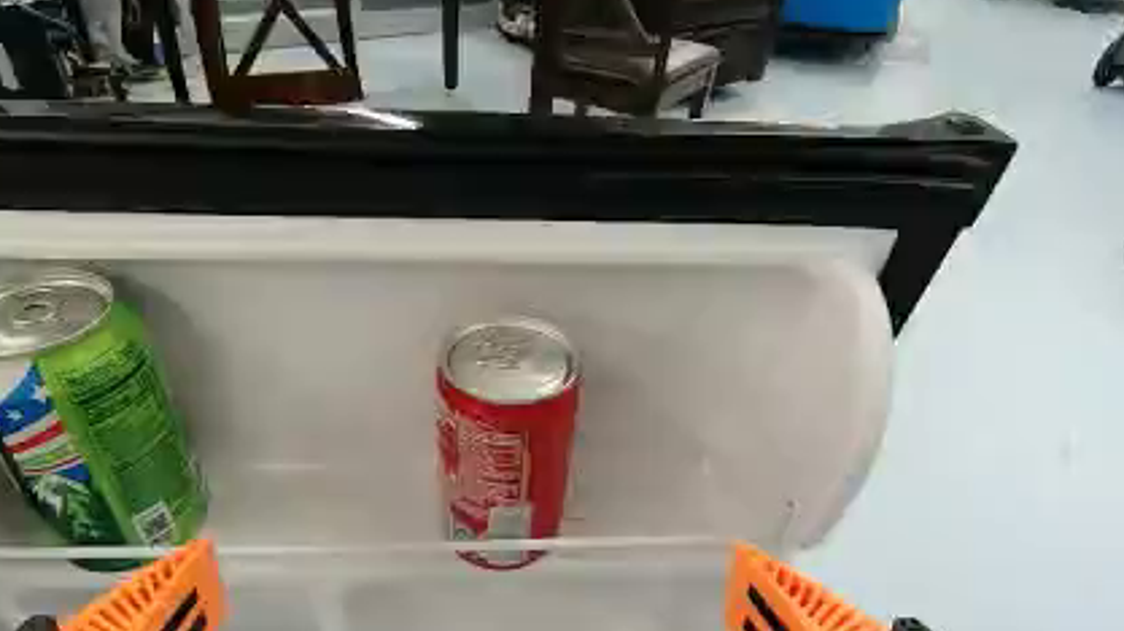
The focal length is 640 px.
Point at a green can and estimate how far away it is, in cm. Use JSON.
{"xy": [52, 368], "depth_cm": 21.2}
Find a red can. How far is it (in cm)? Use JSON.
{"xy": [505, 373], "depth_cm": 23.9}
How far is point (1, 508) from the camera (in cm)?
26.6
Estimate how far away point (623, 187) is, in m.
0.232
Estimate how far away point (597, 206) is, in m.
0.236
